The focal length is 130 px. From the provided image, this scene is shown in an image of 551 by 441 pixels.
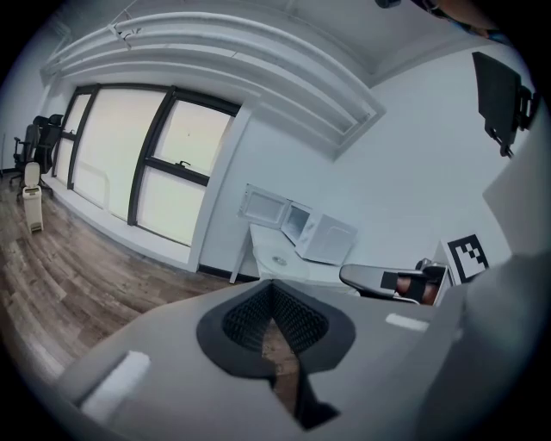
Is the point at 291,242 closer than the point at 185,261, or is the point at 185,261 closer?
the point at 291,242

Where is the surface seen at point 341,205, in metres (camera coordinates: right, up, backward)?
(0.557, 0.106, -0.998)

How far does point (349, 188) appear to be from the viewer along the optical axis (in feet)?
3.174

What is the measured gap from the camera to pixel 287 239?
86.4 cm

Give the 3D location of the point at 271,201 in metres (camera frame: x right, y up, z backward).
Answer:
(-0.014, 0.121, -0.904)

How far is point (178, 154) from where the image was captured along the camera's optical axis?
1.120 meters

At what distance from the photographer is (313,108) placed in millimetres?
1048

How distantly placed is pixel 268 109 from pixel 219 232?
4.001 feet

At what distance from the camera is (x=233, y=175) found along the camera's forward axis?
1052 millimetres

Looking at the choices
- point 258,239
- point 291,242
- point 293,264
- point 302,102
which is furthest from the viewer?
point 302,102

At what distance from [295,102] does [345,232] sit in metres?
1.290

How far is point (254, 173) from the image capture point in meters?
1.086

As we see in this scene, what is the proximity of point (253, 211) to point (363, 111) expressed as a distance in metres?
1.328

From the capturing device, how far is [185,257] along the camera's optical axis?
1167 millimetres

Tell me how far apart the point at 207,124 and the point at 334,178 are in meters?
1.430

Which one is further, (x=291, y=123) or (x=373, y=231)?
(x=291, y=123)

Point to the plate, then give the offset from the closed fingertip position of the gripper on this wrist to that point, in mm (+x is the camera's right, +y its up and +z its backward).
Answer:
(278,257), offset (13, -115, -428)

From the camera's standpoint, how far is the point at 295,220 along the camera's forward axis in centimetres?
101.0
